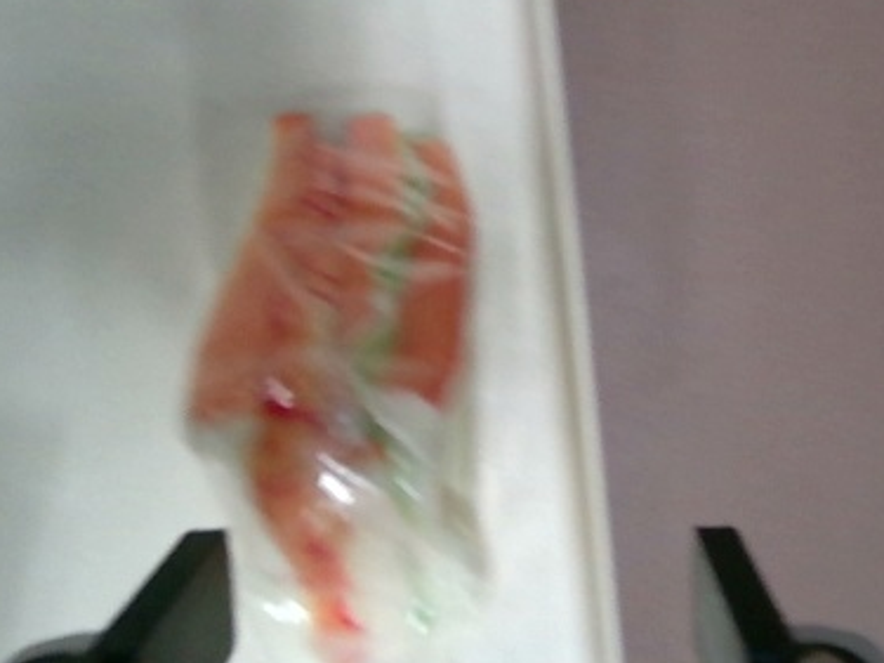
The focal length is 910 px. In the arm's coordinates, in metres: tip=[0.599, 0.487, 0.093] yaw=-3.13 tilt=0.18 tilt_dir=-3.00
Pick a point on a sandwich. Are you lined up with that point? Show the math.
Sandwich: at (340, 376)
Going straight down, the gripper lands at: (438, 427)
Offset right in the picture ≈ -0.022 m
Offset up in the picture ≈ 0.016 m
Picture right, in the arm's axes = (cos(yaw), sin(yaw)) = (cos(-3.13), sin(-3.13)) = (-1.000, -0.012)
Picture up, in the arm's axes = (-sin(yaw), cos(yaw)) = (0.012, -1.000)
Move = offset right × picture right + offset up × picture up = -0.022 × (-1.000, -0.012) + 0.016 × (0.012, -1.000) = (0.022, -0.016) m
New position = tip + move = (0.599, 0.487) + (0.022, -0.016) = (0.621, 0.471) m
Distance to move = √(0.022² + (-0.016)²) = 0.027 m
Lined up (within 0.02 m)? 0.027 ≥ 0.02, so no
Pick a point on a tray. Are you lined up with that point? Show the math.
Tray: at (45, 22)
Going straight down, the gripper lands at: (438, 427)
Offset right in the picture ≈ -0.092 m
Offset up in the picture ≈ 0.101 m
Picture right, in the arm's axes = (cos(yaw), sin(yaw)) = (cos(-3.13), sin(-3.13)) = (-1.000, -0.012)
Picture up, in the arm's axes = (-sin(yaw), cos(yaw)) = (0.012, -1.000)
Move = offset right × picture right + offset up × picture up = -0.092 × (-1.000, -0.012) + 0.101 × (0.012, -1.000) = (0.093, -0.100) m
New position = tip + move = (0.599, 0.487) + (0.093, -0.100) = (0.692, 0.387) m
Distance to move = √(0.093² + (-0.100)²) = 0.137 m
Lined up (within 0.02 m)? 0.137 ≥ 0.02, so no
